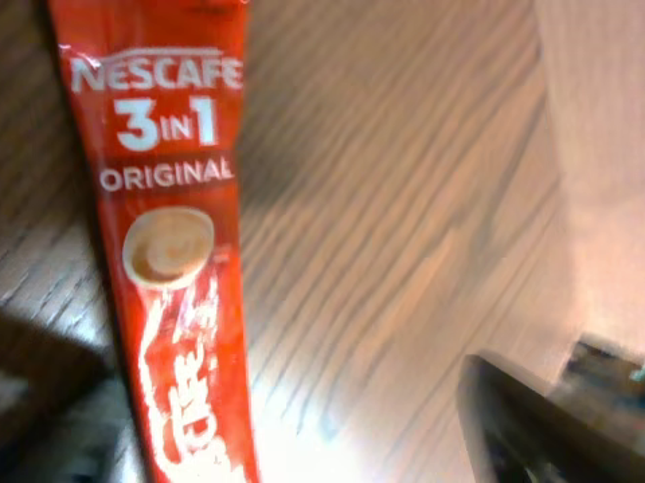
Of point [372, 223] and point [523, 168], the one farther from the camera is point [523, 168].
Point [208, 336] has a depth from the camera of ten centimetres.
The distance from the camera to point [394, 440] is nineteen centimetres.
When point [104, 184] and point [516, 330] are compared by camera distance, the farther is point [516, 330].
The segment joining point [90, 463] and point [208, 336] has a length of three centimetres.
